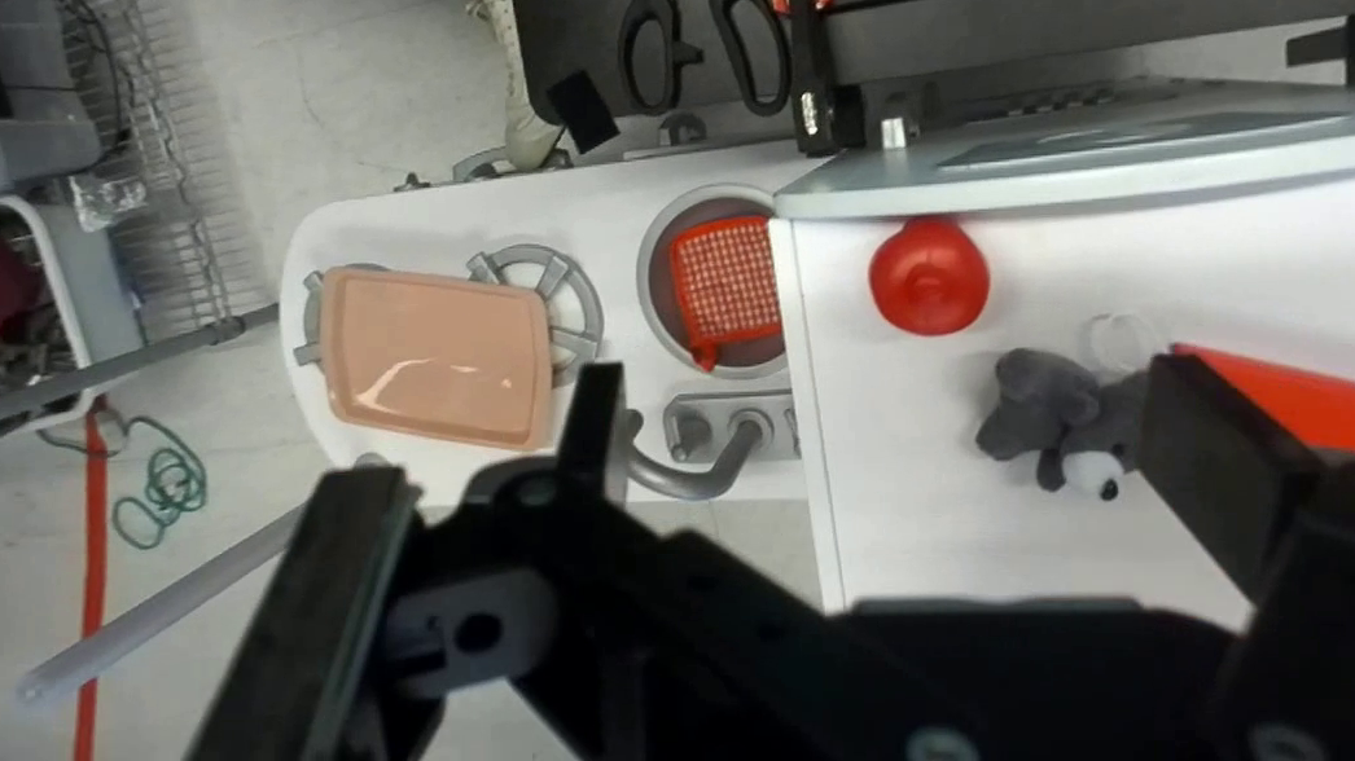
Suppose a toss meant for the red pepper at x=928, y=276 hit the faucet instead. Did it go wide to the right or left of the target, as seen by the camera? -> left
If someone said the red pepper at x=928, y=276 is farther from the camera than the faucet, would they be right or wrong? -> wrong
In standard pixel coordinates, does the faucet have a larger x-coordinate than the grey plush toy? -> no
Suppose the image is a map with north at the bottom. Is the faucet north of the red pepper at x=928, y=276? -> yes
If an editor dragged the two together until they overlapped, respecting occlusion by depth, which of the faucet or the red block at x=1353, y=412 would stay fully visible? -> the red block
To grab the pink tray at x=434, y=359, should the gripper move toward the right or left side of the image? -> left
